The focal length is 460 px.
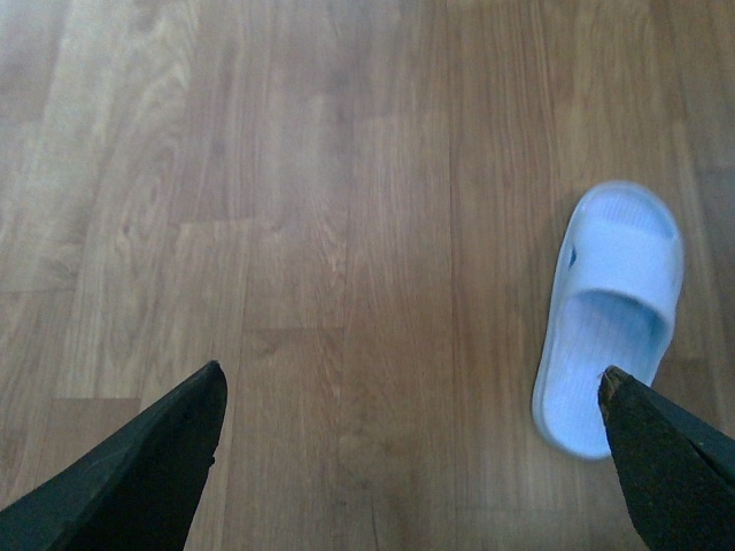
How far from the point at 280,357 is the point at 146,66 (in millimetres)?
448

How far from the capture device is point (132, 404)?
48.1 centimetres

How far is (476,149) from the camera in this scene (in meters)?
0.483

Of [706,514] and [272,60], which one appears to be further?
[272,60]

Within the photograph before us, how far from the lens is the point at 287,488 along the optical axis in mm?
425

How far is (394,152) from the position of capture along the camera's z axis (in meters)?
0.496

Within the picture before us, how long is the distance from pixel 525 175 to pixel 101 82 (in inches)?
22.36

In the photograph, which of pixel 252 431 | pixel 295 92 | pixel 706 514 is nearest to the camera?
pixel 706 514

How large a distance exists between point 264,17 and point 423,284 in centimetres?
41.7

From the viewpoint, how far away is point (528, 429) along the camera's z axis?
0.397 metres

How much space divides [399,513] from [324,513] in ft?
0.224

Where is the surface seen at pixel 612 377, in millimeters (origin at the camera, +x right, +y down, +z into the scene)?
(52, 20, 96)

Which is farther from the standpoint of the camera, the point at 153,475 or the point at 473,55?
the point at 473,55

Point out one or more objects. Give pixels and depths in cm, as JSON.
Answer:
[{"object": "floor slide", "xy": [614, 310], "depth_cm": 39.2}]

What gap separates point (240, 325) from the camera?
0.479 metres

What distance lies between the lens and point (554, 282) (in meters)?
0.421

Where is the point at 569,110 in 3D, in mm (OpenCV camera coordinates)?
(210, -177, 473)

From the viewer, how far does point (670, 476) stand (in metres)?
0.078
